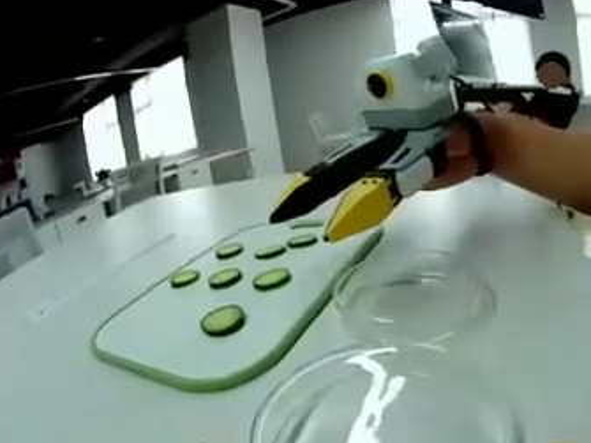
Prompt: which one is more distant the spot at pixel (126, 405) or the spot at pixel (408, 240)
Response: The spot at pixel (408, 240).

Prompt: What distance is the spot at pixel (104, 383) from the camera at? I need it in centimetres. No need to be exact. Write numbers in words.
Response: Twenty-three centimetres.

Prompt: What is the depth value of the spot at pixel (448, 18)? I need it in centimetres. No need to be exact. Write numbers in words.
Response: Eighty-seven centimetres.

